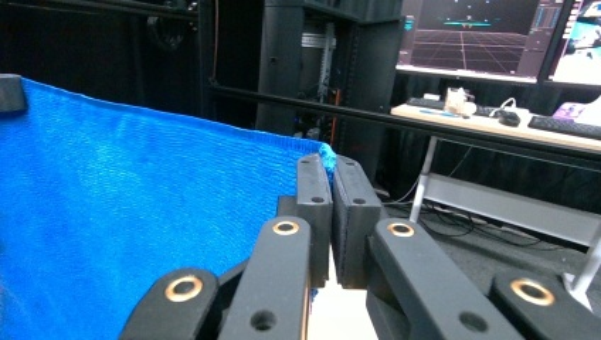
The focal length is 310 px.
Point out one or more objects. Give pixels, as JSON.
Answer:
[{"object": "cloth", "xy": [142, 213]}]

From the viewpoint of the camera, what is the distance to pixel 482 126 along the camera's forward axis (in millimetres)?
1054

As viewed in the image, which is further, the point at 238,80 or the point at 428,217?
the point at 428,217

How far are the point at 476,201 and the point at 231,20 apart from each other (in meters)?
1.487

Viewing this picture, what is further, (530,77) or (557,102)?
(557,102)

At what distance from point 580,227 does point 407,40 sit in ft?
3.669

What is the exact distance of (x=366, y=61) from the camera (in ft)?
5.861

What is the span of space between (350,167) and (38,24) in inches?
54.24

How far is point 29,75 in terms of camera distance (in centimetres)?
105.4

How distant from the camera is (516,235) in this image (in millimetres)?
1812

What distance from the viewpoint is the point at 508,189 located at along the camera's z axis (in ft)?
5.734

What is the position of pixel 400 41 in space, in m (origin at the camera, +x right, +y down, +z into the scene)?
(0.452, -0.576, 1.380)

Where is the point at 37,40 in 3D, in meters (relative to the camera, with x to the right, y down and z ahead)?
(-0.892, -0.440, 1.041)

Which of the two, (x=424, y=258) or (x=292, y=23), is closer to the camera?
(x=424, y=258)

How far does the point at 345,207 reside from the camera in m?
0.078

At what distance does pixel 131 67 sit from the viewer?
50.79 inches

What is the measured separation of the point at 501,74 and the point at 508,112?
0.226 meters

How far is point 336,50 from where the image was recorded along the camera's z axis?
2.017m
